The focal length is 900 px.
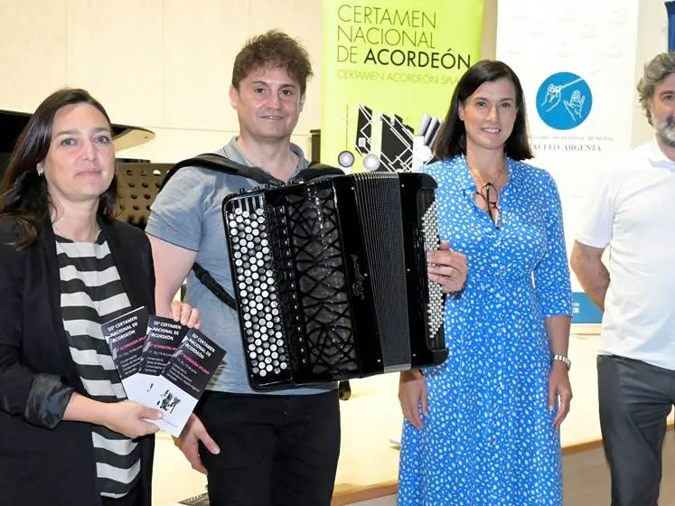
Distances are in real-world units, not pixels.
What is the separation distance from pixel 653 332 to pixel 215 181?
5.16ft

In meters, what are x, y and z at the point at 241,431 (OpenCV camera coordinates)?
(-0.23, 0.42, 2.15)

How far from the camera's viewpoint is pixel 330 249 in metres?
2.01

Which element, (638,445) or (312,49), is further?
(312,49)

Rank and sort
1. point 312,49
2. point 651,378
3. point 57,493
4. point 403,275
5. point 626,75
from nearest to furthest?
point 57,493
point 403,275
point 651,378
point 626,75
point 312,49

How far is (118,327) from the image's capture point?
1742mm

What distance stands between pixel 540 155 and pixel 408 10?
2.29 m

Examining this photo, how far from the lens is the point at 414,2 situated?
4.06 m

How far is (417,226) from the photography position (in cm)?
212

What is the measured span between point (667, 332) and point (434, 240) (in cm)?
115

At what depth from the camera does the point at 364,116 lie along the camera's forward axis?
3836 millimetres

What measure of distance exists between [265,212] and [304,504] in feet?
2.45

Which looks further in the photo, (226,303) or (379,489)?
(379,489)

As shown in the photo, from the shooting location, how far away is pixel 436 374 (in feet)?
8.24

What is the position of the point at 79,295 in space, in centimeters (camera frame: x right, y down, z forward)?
(-52, 9, 184)

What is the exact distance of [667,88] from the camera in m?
2.97

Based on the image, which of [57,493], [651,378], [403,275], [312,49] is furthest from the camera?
[312,49]

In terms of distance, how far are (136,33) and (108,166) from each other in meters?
5.44

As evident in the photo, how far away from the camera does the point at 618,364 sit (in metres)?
2.98

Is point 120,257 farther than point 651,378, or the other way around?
point 651,378

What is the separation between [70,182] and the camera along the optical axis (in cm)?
184

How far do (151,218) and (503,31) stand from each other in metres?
4.37

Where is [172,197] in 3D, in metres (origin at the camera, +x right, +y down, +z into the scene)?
(-0.39, -0.13, 2.15)
